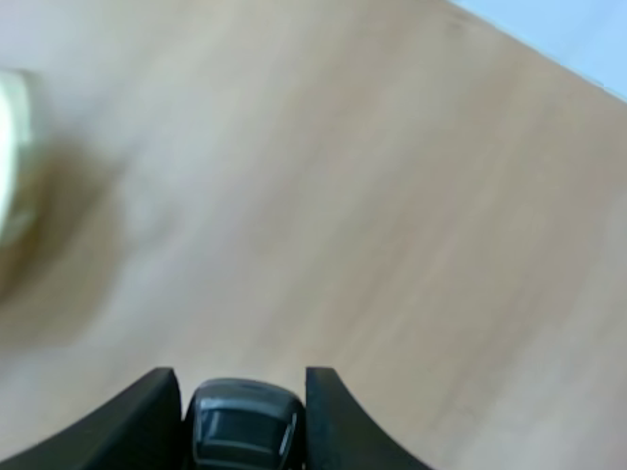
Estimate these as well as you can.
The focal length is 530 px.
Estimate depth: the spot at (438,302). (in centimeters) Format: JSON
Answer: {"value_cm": 27.9}
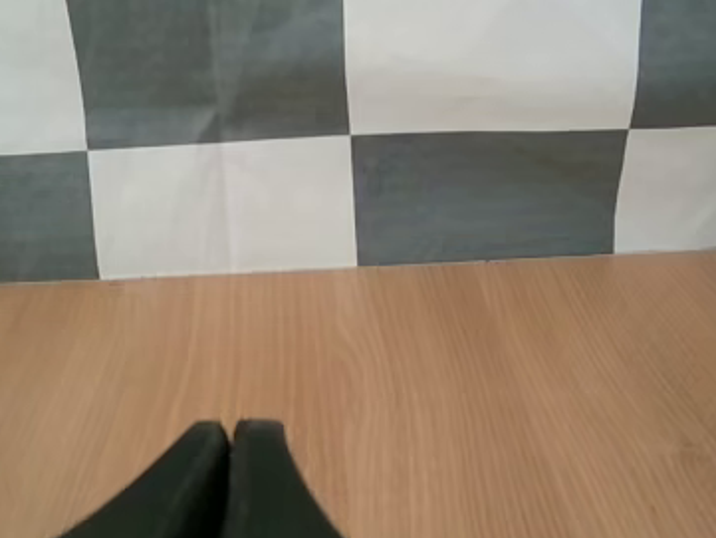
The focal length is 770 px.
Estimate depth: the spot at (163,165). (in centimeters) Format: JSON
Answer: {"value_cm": 44.5}
